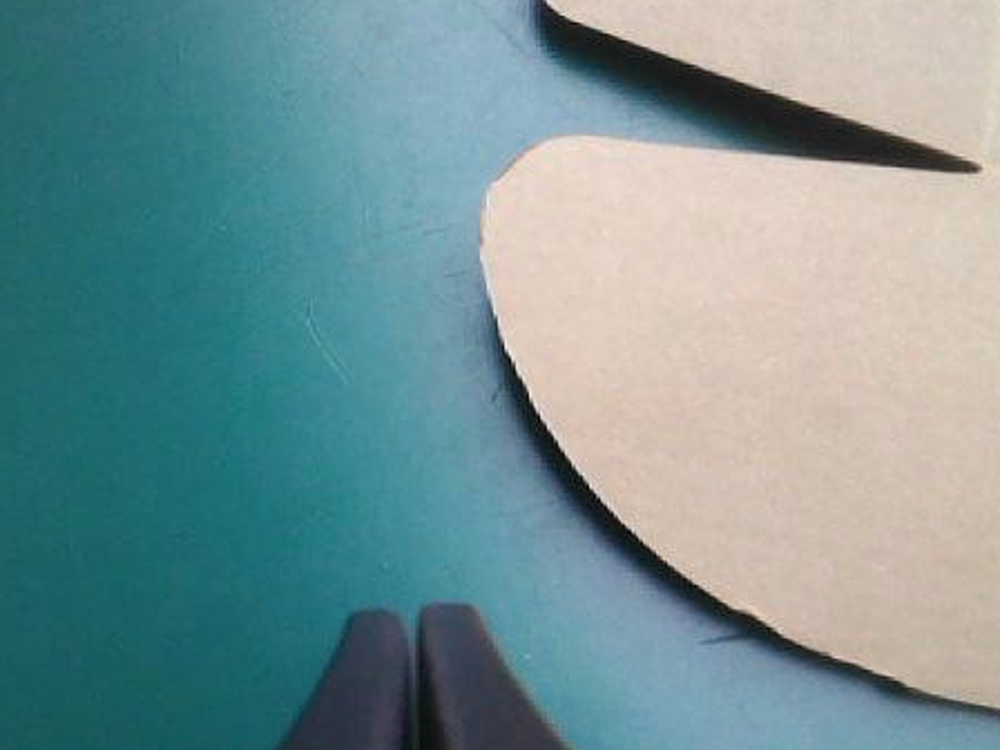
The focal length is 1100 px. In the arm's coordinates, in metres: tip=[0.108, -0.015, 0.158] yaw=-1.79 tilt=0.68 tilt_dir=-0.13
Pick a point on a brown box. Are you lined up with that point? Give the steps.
Brown box: at (856, 12)
Spot straight below the gripper: (446, 717)
Error right in the picture ≈ 0.088 m
Error up in the picture ≈ 0.134 m
Picture right, in the arm's axes = (cos(yaw), sin(yaw)) = (cos(-1.79), sin(-1.79)) = (-0.217, -0.976)
Picture up, in the arm's axes = (-sin(yaw), cos(yaw)) = (0.976, -0.217)
Move = error right · picture right + error up · picture up = 0.088 · (-0.217, -0.976) + 0.134 · (0.976, -0.217) = (0.112, -0.115) m
New position = tip + move = (0.108, -0.015) + (0.112, -0.115) = (0.220, -0.130) m
Distance to move = √(0.112² + (-0.115)²) = 0.161 m
Lined up (within 0.02 m)? 0.161 ≥ 0.02, so no
